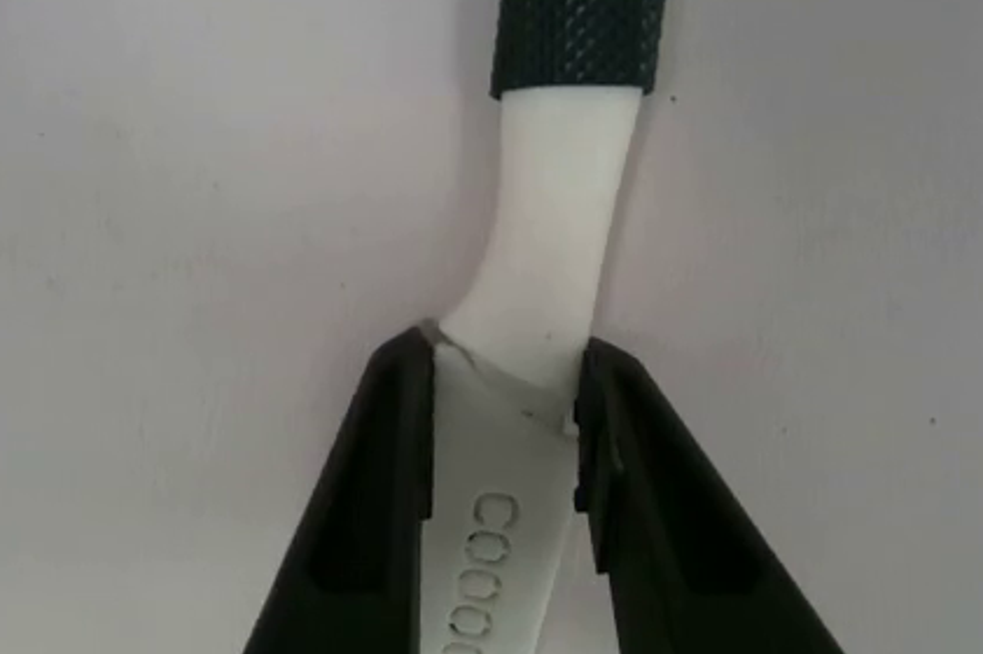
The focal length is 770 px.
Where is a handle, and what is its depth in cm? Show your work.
Location: (582, 10)
Edges: (498, 31), (659, 31)
Size in pixels = 659 - 498 = 161 px
True size ~ 2.1 cm
Depth = focal length * true size / size in pixels = 770 * 2.1 / 161 = 10.0 cm
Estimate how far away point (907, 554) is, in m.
0.137
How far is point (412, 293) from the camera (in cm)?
11.8
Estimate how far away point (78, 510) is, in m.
0.129
